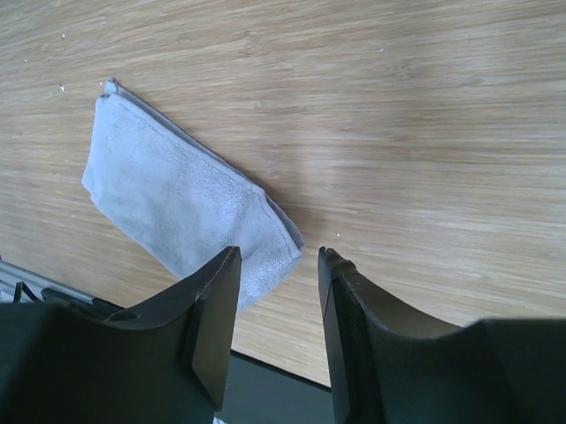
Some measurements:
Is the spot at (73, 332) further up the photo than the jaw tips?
No.
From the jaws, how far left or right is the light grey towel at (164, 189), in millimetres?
Maybe 105mm left.
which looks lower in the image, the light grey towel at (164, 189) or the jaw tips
The jaw tips are lower in the image.
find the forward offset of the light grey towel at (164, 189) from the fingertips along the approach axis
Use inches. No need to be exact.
Something like 5in.
